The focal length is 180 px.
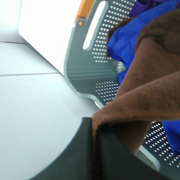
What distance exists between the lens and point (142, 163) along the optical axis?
70 millimetres

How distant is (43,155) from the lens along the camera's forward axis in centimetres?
40.9

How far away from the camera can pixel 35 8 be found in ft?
2.55

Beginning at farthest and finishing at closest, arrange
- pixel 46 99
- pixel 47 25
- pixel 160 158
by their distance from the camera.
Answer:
1. pixel 47 25
2. pixel 46 99
3. pixel 160 158

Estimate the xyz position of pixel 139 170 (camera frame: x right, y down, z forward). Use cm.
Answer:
(1.7, 2.7, 6.5)

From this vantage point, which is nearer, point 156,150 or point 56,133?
point 156,150

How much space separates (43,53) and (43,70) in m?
0.10

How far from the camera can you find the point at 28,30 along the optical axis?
854mm

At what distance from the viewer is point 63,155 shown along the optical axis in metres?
0.08

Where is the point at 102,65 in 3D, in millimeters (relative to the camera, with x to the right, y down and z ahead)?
(32, -64, 489)

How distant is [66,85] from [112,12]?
13.56 inches

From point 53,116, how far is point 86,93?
0.16 meters

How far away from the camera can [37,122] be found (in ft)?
1.58

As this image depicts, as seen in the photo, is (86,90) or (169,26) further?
(86,90)

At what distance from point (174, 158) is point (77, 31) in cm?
30.7

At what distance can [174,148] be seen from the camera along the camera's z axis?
342 mm

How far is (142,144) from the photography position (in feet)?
1.14
